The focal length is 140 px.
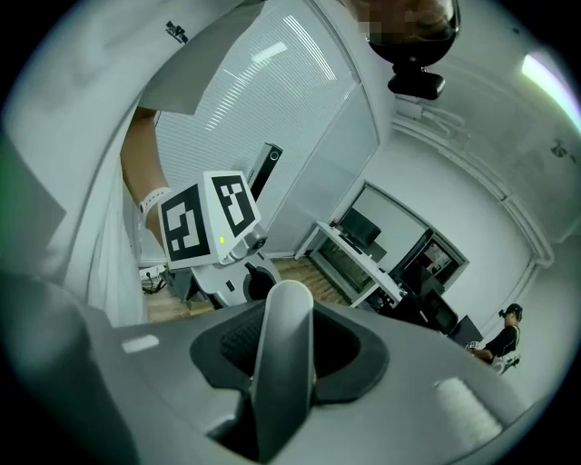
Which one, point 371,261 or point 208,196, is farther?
point 371,261

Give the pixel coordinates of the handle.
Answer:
(283, 363)

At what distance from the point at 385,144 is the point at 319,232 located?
2005mm

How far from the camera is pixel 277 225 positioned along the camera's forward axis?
164.4 cm

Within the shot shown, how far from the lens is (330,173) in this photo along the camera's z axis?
5.193 ft

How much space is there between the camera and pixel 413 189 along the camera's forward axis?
1716 millimetres

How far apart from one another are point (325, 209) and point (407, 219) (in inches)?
56.08

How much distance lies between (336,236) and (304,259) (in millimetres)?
833

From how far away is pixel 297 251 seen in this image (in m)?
2.40

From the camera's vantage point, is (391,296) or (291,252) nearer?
(391,296)

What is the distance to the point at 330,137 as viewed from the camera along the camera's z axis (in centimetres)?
120.2

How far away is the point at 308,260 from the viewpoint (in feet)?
8.52

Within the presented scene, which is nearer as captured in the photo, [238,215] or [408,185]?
[238,215]

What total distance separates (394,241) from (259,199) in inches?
88.76

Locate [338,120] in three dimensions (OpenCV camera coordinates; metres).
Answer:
(0.478, -1.122, 1.092)

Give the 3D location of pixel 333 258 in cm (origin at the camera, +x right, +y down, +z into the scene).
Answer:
(102.6, 58.4, 310.7)

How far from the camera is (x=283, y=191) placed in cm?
134.3

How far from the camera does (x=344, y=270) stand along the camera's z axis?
2.90 meters
